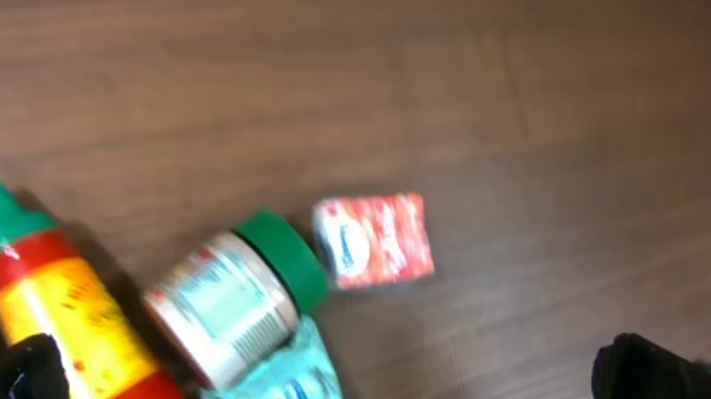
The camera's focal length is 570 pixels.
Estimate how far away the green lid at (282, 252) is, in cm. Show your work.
Real size ≈ 6.1 cm
Opposite edges: (253, 216), (322, 301)
Size in the image = √((322 − 253)² + (301 − 216)²) = 109 px
Depth = focal length × real size / size in the image = 570 × 6.1 / 109 = 31.9 cm
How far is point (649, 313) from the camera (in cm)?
45.7
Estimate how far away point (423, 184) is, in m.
0.419
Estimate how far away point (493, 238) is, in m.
0.426
